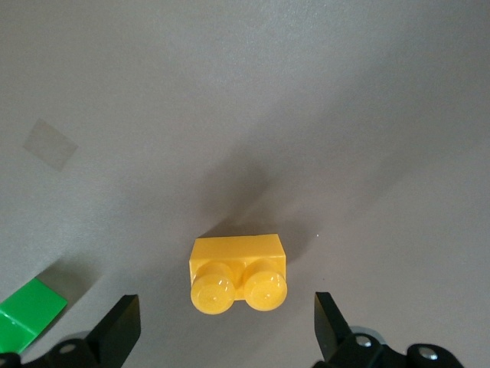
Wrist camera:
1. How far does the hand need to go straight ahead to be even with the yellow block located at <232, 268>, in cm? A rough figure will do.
about 3 centimetres
